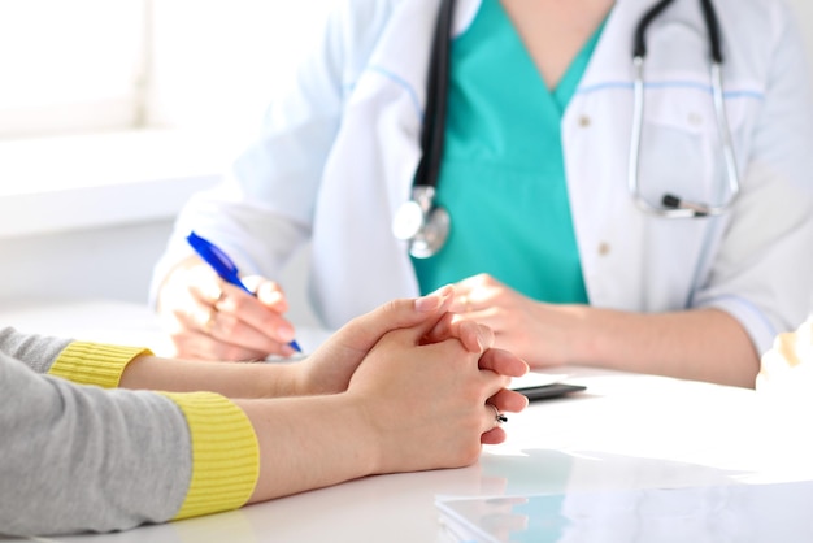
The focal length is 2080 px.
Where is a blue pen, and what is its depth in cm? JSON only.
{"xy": [222, 266], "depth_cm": 175.8}
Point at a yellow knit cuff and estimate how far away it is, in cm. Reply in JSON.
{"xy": [218, 454], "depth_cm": 129.9}
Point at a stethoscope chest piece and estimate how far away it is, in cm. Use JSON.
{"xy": [422, 224], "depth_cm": 190.4}
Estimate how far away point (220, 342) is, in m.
1.71
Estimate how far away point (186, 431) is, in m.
1.29
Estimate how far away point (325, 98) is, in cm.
198.4
